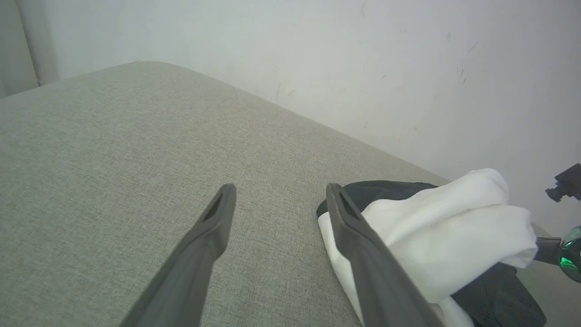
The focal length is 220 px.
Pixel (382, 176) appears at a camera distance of 35.6cm.
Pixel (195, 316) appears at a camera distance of 6.2cm.
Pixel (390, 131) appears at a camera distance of 61.6cm.
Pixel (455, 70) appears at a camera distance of 50.7cm.
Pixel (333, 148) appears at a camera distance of 37.9cm.
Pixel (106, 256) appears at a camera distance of 15.8cm.
